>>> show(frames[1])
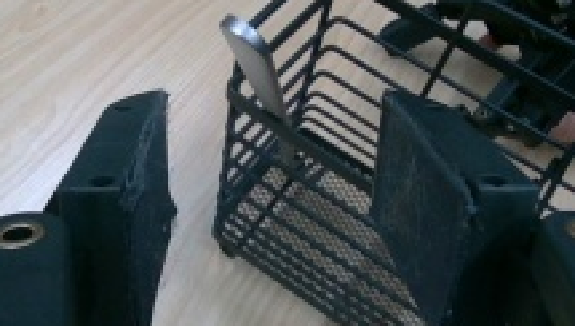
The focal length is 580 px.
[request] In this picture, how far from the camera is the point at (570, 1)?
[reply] 0.289 m
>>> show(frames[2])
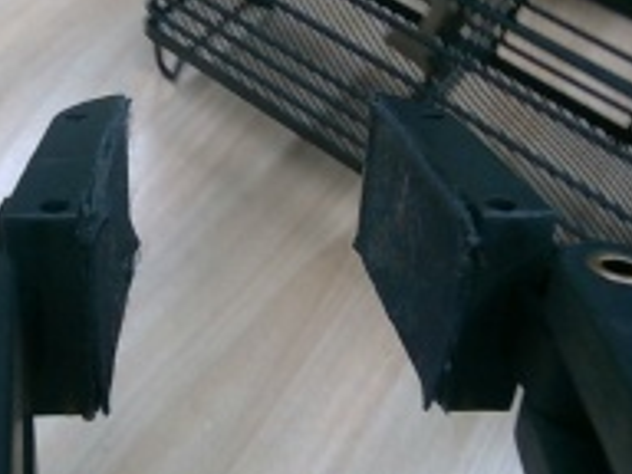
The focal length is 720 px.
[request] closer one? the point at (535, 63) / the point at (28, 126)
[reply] the point at (28, 126)
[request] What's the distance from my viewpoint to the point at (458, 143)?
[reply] 0.099 m
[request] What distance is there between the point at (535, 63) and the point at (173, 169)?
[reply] 0.166 m
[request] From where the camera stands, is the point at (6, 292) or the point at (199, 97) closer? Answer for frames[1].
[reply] the point at (6, 292)
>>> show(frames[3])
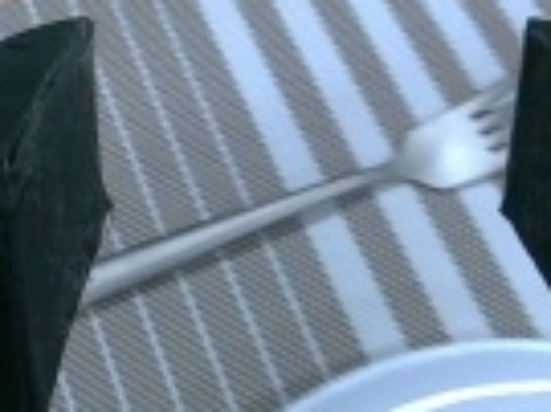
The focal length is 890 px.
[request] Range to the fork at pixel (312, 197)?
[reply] 0.252 m
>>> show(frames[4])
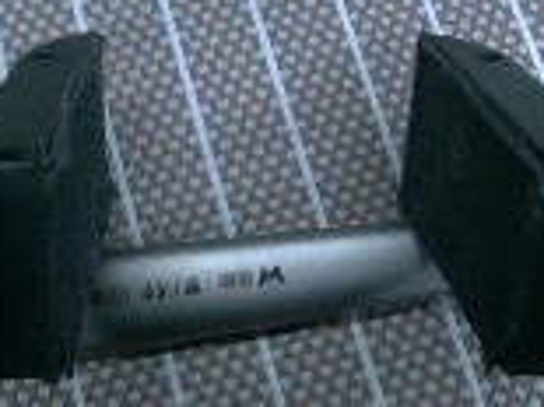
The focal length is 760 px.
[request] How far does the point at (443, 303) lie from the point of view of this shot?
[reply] 0.108 m
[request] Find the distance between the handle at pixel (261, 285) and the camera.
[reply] 0.102 m
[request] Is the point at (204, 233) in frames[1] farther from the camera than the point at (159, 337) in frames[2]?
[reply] yep
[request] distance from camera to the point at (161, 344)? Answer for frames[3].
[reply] 0.237 m
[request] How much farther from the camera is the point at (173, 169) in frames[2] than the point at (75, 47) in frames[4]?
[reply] 0.169 m
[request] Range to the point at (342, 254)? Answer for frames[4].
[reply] 0.104 m
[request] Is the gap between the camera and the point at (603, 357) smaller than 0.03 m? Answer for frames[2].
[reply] nope
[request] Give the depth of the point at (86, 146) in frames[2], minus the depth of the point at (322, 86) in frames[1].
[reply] -0.286 m
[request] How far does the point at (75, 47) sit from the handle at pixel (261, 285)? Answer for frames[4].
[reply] 0.039 m
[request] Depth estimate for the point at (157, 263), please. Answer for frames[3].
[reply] 0.246 m
